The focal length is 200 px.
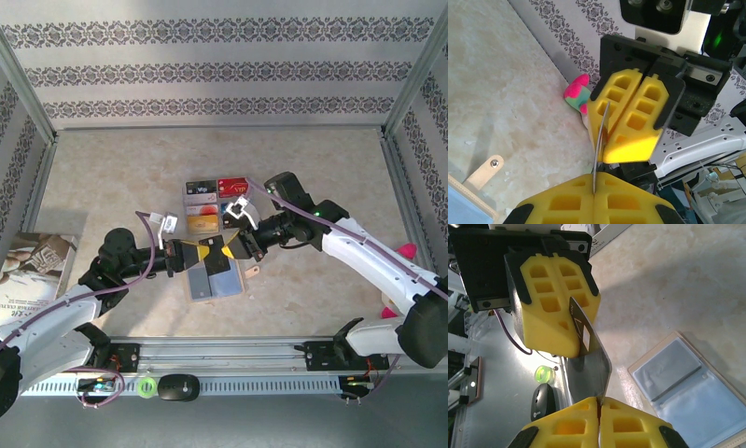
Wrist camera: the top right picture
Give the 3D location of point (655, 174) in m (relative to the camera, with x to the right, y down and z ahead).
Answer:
(0.124, 0.133, 0.416)

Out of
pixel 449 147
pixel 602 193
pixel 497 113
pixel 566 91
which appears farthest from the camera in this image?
pixel 566 91

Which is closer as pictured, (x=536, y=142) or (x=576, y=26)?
(x=536, y=142)

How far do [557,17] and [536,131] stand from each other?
47.8cm

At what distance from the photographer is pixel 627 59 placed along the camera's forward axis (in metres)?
0.153

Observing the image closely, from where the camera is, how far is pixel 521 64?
50.7 cm

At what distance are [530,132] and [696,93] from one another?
0.327 meters

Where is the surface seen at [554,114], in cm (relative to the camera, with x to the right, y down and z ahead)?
(-11.1, 0.6, 50.2)

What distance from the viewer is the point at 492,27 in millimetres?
488

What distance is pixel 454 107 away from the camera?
28.9cm

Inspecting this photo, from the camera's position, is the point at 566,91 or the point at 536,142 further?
the point at 566,91

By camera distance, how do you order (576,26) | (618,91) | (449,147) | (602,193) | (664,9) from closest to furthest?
(602,193)
(664,9)
(618,91)
(449,147)
(576,26)

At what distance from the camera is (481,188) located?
0.258m

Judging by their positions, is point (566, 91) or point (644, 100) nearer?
point (644, 100)

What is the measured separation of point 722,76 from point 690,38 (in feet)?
0.118

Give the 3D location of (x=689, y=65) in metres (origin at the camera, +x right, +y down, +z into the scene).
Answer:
(0.069, -0.034, 0.148)

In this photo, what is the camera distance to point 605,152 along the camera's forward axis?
120 mm

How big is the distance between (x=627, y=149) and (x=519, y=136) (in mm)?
298

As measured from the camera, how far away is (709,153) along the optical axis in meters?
0.395

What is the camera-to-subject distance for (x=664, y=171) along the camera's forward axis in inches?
16.25

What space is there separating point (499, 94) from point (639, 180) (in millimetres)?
338

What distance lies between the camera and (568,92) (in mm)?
573

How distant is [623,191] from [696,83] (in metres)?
0.118
